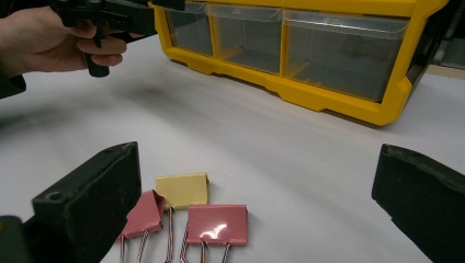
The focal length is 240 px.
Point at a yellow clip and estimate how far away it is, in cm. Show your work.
Location: (183, 189)
Edge pixels: (159, 193), (207, 189)
Span in the image = √((207 - 159)² + (193 - 189)²) = 48 px
Actual span ≈ 3.8 cm
Depth = focal length · actual span / span in the image = 240 · 3.8 / 48 = 19.0 cm
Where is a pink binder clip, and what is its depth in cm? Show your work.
Location: (217, 223)
Edge pixels: (186, 233), (246, 233)
Span in the image = 246 - 186 = 60 px
Actual span ≈ 4.1 cm
Depth = focal length · actual span / span in the image = 240 · 4.1 / 60 = 16.4 cm
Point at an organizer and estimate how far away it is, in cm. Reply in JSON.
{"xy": [325, 50], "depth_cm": 25.3}
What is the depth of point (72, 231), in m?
0.06
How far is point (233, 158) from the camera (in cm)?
23.1
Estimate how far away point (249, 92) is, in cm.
33.1
